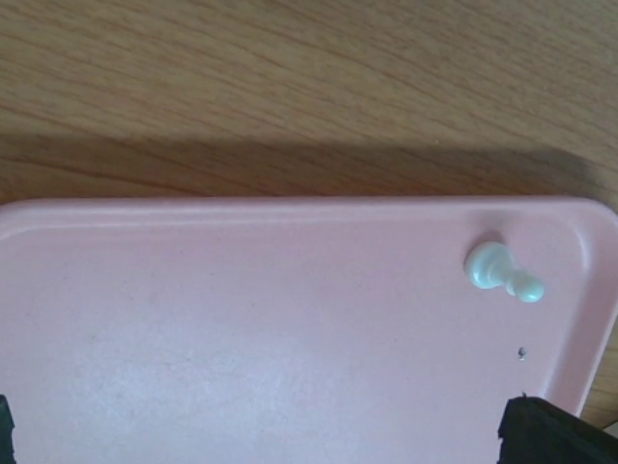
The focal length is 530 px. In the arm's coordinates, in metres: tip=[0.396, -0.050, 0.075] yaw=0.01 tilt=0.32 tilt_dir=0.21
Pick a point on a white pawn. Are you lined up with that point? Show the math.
White pawn: pixel (490, 267)
Where the gripper would land: (192, 290)
Offset right in the picture ≈ 0.095 m
Offset up in the picture ≈ -0.002 m
Picture right, in the arm's axes = (cos(yaw), sin(yaw)) = (cos(0.01), sin(0.01)) = (1.000, 0.010)
Picture up, in the arm's axes = (-sin(yaw), cos(yaw)) = (-0.010, 1.000)
Move = offset right * picture right + offset up * picture up = 0.095 * (1.000, 0.010) + (-0.002) * (-0.010, 1.000) = (0.095, -0.001) m
Goal = tip + move = (0.396, -0.050) + (0.095, -0.001) = (0.491, -0.051) m
Distance to move = sqrt(0.095^2 + (-0.001)^2) = 0.095 m
Lined up (within 0.02 m)? 0.095 >= 0.02, so no
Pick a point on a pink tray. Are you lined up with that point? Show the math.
Pink tray: pixel (274, 379)
Where the gripper would land: (192, 290)
Offset right in the picture ≈ 0.025 m
Offset up in the picture ≈ -0.035 m
Picture right, in the arm's axes = (cos(yaw), sin(yaw)) = (cos(0.01), sin(0.01)) = (1.000, 0.010)
Picture up, in the arm's axes = (-sin(yaw), cos(yaw)) = (-0.010, 1.000)
Move = offset right * picture right + offset up * picture up = 0.025 * (1.000, 0.010) + (-0.035) * (-0.010, 1.000) = (0.025, -0.035) m
Goal = tip + move = (0.396, -0.050) + (0.025, -0.035) = (0.421, -0.085) m
Distance to move = sqrt(0.025^2 + (-0.035)^2) = 0.043 m
Lined up (within 0.02 m)? 0.043 >= 0.02, so no
